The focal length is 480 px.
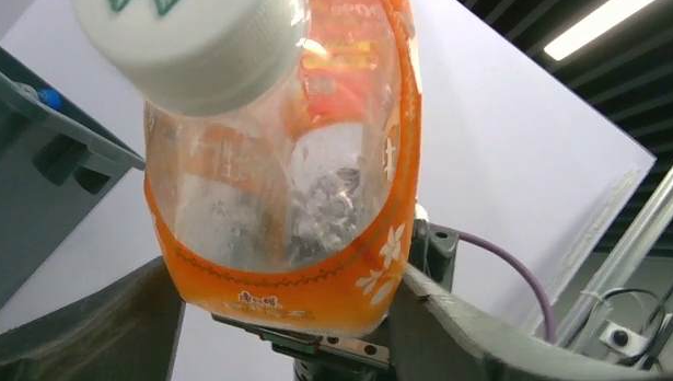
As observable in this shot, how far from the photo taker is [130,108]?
769mm

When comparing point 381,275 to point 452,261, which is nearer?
point 381,275

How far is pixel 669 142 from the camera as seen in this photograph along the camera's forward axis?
238.9cm

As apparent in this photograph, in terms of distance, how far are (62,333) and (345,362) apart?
7.40 inches

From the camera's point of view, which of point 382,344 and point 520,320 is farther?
point 520,320

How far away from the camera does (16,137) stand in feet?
1.086

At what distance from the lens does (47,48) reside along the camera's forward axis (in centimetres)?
76.5

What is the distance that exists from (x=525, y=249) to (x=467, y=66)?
0.337 metres

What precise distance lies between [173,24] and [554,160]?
0.904 m

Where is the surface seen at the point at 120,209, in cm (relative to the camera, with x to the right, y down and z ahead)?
(-35.1, 3.1, 74.3)

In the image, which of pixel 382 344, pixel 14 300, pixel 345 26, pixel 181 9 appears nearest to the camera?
pixel 181 9

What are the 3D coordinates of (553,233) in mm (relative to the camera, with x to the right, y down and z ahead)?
(379, 77, 861)

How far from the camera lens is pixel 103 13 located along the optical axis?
6.6 centimetres

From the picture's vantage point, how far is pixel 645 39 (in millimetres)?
2153

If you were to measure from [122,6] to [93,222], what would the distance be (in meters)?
0.767

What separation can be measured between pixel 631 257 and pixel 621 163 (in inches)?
7.85

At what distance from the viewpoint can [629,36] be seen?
2.170 m

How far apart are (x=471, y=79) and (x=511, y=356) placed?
2.785 ft

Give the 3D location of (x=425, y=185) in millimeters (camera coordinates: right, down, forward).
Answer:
(152, -8, 838)

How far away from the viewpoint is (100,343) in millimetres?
83

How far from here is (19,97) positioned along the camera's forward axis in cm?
31.4

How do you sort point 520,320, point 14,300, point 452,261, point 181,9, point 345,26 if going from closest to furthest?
1. point 181,9
2. point 345,26
3. point 452,261
4. point 14,300
5. point 520,320

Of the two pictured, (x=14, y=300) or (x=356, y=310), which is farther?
(x=14, y=300)
